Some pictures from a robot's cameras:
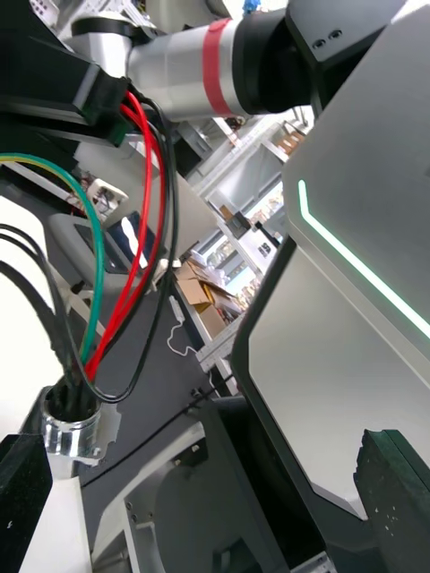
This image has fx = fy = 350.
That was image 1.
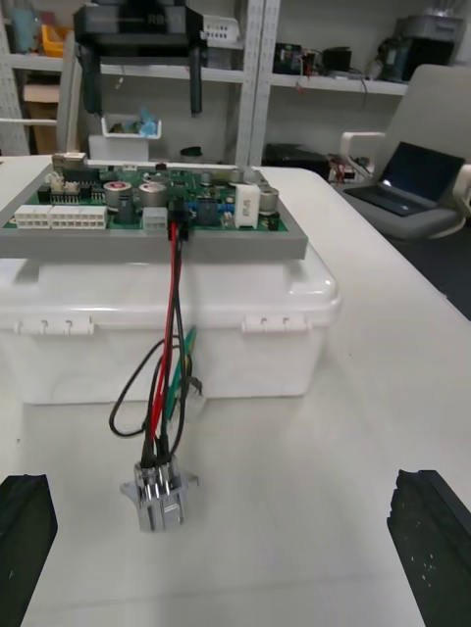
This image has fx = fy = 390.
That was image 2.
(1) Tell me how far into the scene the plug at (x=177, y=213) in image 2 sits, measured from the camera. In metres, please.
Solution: Around 0.23 m.
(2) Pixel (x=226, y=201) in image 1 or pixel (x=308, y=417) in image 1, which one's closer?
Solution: That's pixel (x=308, y=417) in image 1.
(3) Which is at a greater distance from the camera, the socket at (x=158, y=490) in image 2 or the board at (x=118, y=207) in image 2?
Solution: Looks like the board.
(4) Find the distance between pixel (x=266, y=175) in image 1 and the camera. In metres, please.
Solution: 2.87 m from the camera.
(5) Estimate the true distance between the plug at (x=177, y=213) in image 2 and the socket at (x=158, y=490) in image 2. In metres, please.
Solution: Estimated: 0.16 m.
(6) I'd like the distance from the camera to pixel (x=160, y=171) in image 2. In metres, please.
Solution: Close to 0.33 m.
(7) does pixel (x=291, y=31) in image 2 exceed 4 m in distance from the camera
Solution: no
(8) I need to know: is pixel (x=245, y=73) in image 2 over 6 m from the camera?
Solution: no
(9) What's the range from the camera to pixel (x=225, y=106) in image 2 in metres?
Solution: Roughly 2.64 m from the viewpoint.
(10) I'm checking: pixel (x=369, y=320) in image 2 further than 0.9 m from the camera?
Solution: no
